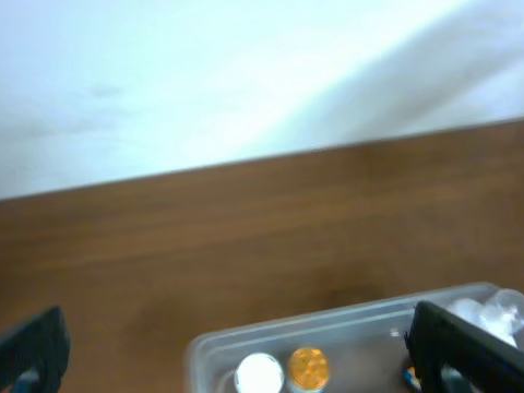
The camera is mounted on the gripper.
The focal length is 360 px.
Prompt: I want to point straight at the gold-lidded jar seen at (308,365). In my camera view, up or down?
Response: down

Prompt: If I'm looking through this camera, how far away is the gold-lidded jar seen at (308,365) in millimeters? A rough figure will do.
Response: 358

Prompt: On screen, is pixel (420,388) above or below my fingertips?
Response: below

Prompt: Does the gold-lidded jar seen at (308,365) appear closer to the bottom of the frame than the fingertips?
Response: yes

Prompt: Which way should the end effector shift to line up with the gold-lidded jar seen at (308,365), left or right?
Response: right

